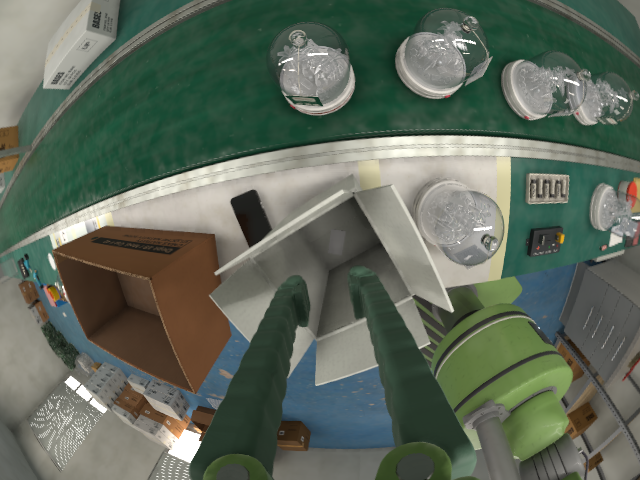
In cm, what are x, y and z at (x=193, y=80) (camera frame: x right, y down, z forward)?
(-31.0, -39.1, 44.7)

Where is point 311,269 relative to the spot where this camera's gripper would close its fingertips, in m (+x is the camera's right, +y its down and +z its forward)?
(-0.025, 0.008, 0.246)

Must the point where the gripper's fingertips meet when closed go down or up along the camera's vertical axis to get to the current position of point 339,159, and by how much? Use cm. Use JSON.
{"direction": "up", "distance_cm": 21.3}

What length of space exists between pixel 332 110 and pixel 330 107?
0.02 m

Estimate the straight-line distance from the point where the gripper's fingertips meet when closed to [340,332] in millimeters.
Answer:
129

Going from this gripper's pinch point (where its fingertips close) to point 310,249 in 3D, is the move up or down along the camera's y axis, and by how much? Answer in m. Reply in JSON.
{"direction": "up", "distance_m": 0.030}

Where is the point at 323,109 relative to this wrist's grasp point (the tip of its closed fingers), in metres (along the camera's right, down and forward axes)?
(-0.002, -0.298, 0.186)

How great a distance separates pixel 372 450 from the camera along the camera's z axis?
2.16 metres

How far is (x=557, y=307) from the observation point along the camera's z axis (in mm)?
1297

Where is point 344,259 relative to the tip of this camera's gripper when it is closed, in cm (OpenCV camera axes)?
(4.8, -0.6, 32.3)

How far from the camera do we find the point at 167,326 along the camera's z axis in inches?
15.27

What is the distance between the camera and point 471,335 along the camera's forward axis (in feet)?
1.54

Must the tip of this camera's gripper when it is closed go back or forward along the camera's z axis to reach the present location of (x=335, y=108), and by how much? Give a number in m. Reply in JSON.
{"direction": "forward", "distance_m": 0.197}

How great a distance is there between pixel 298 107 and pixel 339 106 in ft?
0.26

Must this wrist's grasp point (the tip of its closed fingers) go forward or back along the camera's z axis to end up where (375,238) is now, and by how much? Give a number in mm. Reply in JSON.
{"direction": "forward", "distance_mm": 297}

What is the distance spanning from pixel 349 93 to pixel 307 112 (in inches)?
3.59

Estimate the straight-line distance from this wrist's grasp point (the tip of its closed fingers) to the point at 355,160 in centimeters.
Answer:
32.6

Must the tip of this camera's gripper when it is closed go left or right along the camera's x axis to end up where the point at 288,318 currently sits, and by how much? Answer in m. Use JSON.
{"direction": "left", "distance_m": 0.030}

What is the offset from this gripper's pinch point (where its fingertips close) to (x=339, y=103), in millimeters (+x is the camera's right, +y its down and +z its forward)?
(29, -309, 181)

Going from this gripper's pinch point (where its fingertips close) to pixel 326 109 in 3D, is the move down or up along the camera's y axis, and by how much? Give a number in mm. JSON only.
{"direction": "up", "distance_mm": 299}
